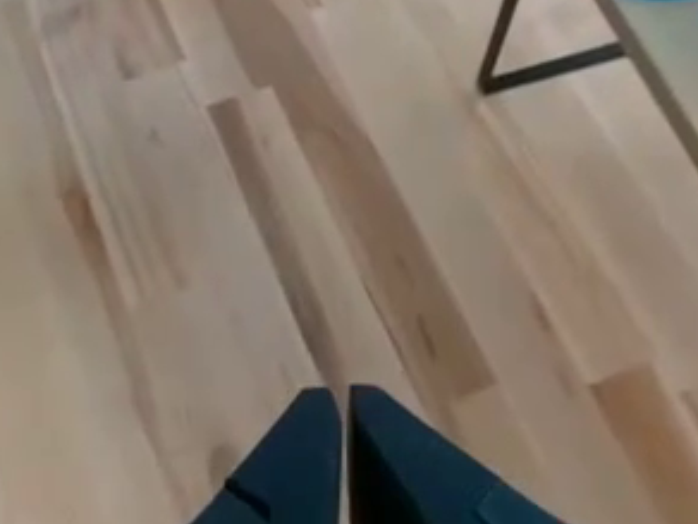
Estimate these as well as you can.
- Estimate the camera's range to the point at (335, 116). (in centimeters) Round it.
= 50
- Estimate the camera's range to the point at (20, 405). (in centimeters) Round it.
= 40
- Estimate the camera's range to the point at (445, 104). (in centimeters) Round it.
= 50
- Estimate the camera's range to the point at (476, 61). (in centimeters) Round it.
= 52
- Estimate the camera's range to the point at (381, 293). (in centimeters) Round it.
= 45
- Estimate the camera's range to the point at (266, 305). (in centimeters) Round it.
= 44
